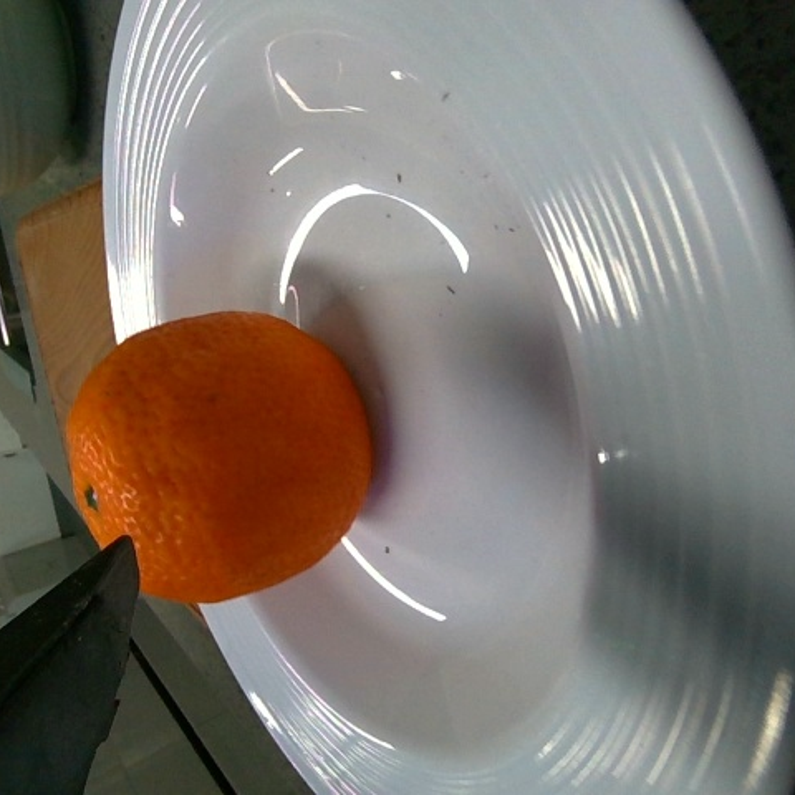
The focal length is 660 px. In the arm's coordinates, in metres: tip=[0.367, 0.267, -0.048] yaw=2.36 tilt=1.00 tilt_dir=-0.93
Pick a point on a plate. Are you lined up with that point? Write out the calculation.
Plate: at (605, 416)
Spot straight below the gripper: (562, 486)
Error right in the picture ≈ 0.019 m
Error up in the picture ≈ 0.026 m
Picture right, in the arm's axes = (cos(yaw), sin(yaw)) = (cos(2.36), sin(2.36)) = (-0.710, 0.704)
Picture up, in the arm's axes = (-sin(yaw), cos(yaw)) = (-0.704, -0.710)
Move = error right * picture right + error up * picture up = 0.019 * (-0.710, 0.704) + 0.026 * (-0.704, -0.710) = (-0.032, -0.005) m
Goal = tip + move = (0.367, 0.267) + (-0.032, -0.005) = (0.335, 0.262) m
Length of the move = sqrt((-0.032)^2 + (-0.005)^2) = 0.032 m
Lined up (within 0.02 m)? 0.032 >= 0.02, so no
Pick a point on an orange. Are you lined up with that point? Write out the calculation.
Orange: at (226, 456)
Spot straight below the gripper: (562, 486)
Error right in the picture ≈ -0.052 m
Error up in the picture ≈ -0.005 m (measured parallel to the ground, though from here the point appears above the landing spot)
Picture right, in the arm's axes = (cos(yaw), sin(yaw)) = (cos(2.36), sin(2.36)) = (-0.710, 0.704)
Picture up, in the arm's axes = (-sin(yaw), cos(yaw)) = (-0.704, -0.710)
Move = error right * picture right + error up * picture up = -0.052 * (-0.710, 0.704) + (-0.005) * (-0.704, -0.710) = (0.040, -0.033) m
Goal = tip + move = (0.367, 0.267) + (0.040, -0.033) = (0.407, 0.234) m
Length of the move = sqrt(0.040^2 + (-0.033)^2) = 0.052 m
Lined up (within 0.02 m)? 0.052 >= 0.02, so no
